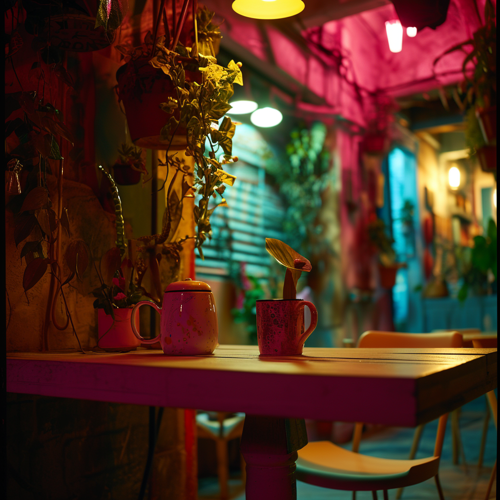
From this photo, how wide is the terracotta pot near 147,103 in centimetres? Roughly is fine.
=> It measures about 17 centimeters.
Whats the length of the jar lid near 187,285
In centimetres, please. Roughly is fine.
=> That's around 7 centimeters.
